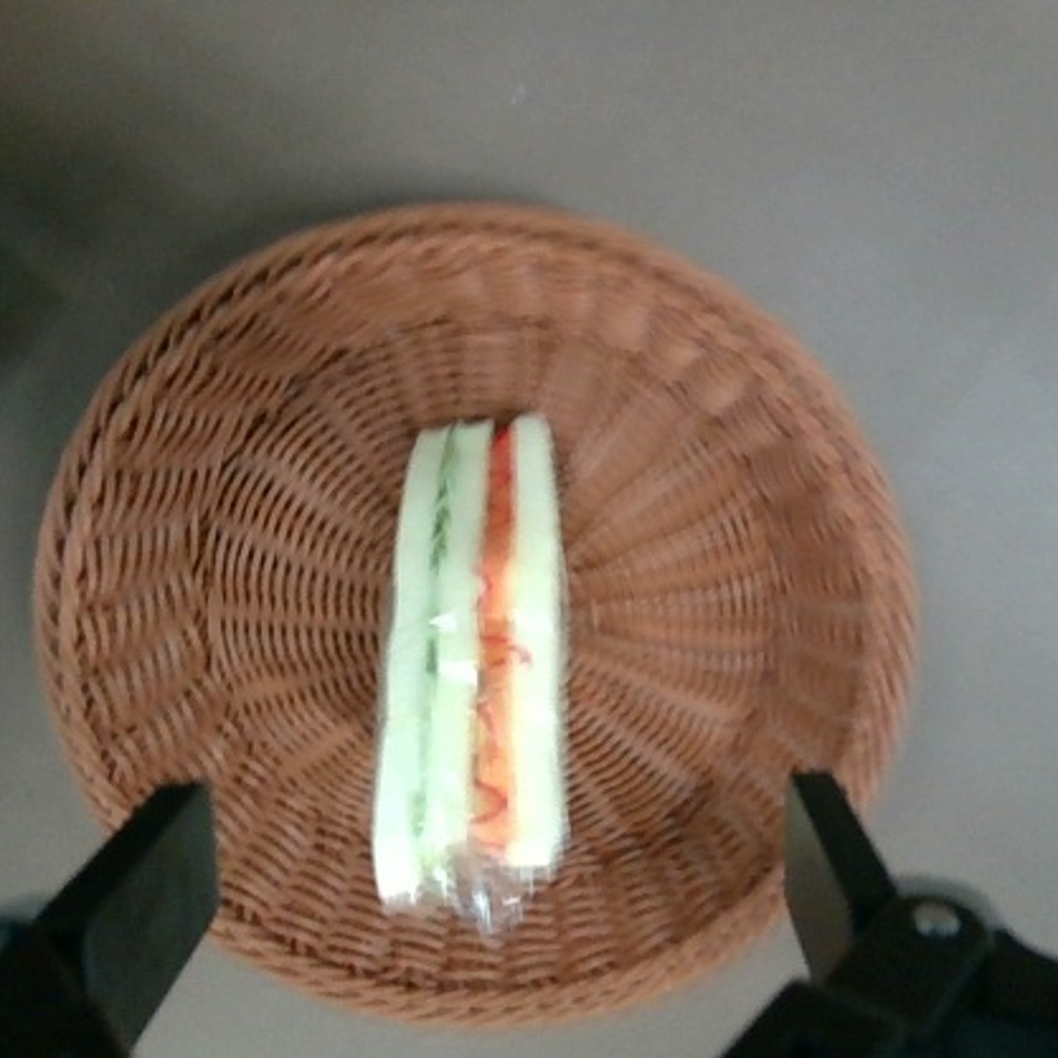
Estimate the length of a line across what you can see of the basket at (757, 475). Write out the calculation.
Physical span: about 29.0 cm
Opposite edges: (177, 306), (775, 917)
Span in the image = sqrt((775 - 177)^2 + (917 - 306)^2) = 855 px
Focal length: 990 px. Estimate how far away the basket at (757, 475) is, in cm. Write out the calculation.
Depth = focal length * physical span / span in the image = 990 * 29.0 / 855 = 33.6 cm
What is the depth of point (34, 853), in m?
0.396
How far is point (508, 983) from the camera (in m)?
0.362
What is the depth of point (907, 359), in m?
0.365
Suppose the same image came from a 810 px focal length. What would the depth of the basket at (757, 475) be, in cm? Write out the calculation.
Depth = focal length * physical span / span in the image = 810 * 29.0 / 855 = 27.5 cm
